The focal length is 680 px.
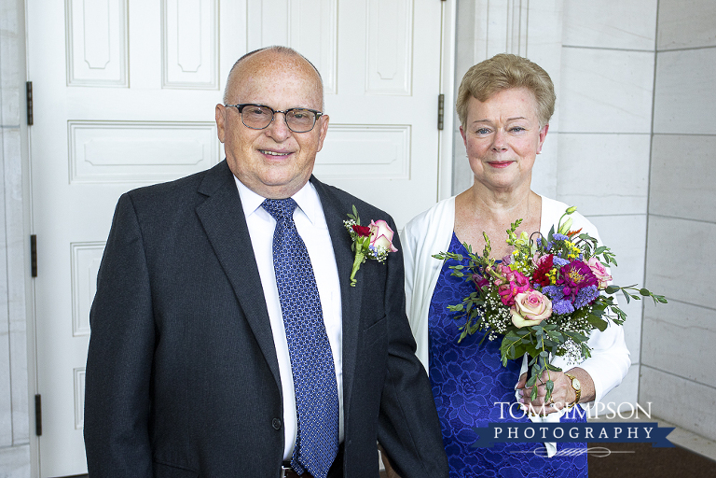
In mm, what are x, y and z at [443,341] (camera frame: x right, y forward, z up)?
(277, 2219, -331)

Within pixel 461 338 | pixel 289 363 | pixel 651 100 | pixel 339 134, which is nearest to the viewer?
pixel 289 363

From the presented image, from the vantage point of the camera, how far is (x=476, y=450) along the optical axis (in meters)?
2.18

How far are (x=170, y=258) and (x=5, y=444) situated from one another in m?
2.18

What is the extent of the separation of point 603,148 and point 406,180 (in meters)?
1.45

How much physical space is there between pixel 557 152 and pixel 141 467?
338cm

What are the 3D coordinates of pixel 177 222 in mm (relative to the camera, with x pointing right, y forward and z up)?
(-459, 1739, 42)

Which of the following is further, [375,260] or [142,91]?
[142,91]

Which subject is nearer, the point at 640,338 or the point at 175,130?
the point at 175,130

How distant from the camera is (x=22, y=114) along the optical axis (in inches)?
127

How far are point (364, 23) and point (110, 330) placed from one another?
8.68ft

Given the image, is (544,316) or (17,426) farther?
(17,426)

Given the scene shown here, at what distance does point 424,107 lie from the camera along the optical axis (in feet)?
13.1

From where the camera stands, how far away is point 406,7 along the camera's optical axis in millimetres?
3871

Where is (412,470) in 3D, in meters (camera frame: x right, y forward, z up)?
(0.16, 2.00, -0.68)

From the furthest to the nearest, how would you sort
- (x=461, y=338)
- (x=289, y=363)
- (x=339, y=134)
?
(x=339, y=134) → (x=461, y=338) → (x=289, y=363)

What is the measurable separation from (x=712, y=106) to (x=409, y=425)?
336 cm

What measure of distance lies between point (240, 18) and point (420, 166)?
4.30 feet

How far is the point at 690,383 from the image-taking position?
14.6 feet

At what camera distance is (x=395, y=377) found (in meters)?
2.03

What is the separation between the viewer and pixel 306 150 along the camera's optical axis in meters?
1.83

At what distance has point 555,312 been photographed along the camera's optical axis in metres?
1.95

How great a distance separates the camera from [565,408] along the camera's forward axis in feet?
6.94
